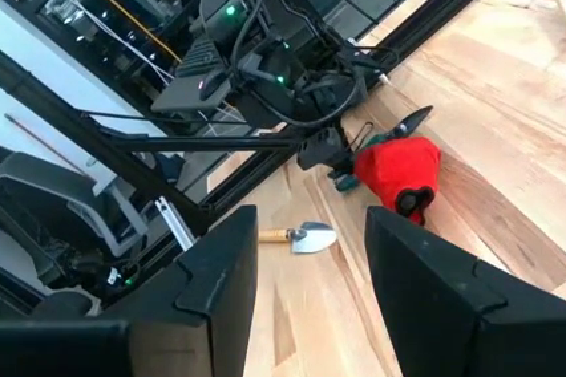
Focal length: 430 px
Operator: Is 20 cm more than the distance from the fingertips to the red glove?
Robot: No.
